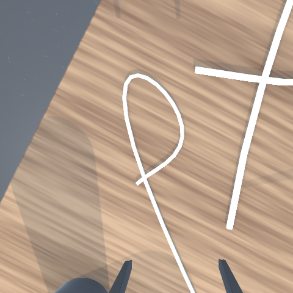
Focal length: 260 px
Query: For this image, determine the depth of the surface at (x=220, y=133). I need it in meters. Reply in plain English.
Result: The z-distance from the camera to the surface at (x=220, y=133) is 0.232 m.
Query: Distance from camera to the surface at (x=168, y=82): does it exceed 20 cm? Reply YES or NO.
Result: YES
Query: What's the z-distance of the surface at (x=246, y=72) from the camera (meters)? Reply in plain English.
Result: The surface at (x=246, y=72) sits 0.227 m from the camera.
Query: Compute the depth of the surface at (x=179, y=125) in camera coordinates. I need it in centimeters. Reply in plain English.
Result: The estimated depth of the surface at (x=179, y=125) from the camera is 23.4 cm.
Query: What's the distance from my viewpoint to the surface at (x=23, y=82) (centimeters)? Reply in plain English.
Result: The depth of the surface at (x=23, y=82) is 108.5 cm.
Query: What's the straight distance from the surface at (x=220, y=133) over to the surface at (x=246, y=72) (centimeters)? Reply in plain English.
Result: The distance from the surface at (x=220, y=133) to the surface at (x=246, y=72) is 6.0 cm.
